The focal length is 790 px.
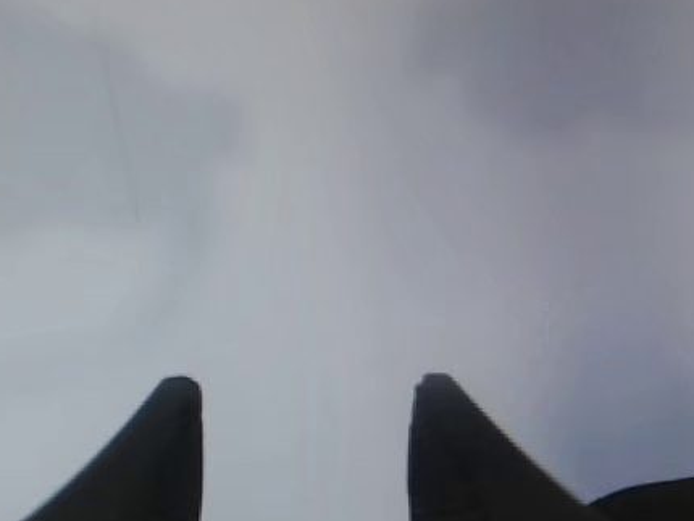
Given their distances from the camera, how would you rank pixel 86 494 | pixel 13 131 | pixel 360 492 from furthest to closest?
pixel 360 492 → pixel 13 131 → pixel 86 494

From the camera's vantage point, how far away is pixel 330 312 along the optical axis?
0.916 feet

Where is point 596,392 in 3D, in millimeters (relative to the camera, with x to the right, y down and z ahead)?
(89, 47, 295)

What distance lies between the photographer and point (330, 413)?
0.932 ft

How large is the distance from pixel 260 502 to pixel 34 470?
0.260ft

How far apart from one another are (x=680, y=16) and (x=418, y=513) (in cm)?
22.9

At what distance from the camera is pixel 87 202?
0.263m

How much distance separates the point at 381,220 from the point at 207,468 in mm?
106

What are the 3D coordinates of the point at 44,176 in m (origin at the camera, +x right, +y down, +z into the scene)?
(-0.102, -0.028, 0.260)

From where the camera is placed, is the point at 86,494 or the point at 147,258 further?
the point at 147,258

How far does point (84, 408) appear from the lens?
27.2cm

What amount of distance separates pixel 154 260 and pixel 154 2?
0.087 meters

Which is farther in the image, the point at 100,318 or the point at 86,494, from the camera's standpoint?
the point at 100,318

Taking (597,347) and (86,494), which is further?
(597,347)

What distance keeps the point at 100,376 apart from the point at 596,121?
0.193 meters

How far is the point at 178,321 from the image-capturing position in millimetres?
273

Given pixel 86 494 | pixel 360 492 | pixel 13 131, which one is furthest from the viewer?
pixel 360 492

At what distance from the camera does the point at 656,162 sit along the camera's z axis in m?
0.286

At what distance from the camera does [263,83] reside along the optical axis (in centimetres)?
26.5

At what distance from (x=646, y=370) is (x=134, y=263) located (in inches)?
7.29

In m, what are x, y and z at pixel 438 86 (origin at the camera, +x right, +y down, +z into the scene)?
(0.031, -0.060, 0.273)

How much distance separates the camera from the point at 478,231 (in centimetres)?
28.2

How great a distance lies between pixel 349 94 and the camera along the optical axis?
26.9cm
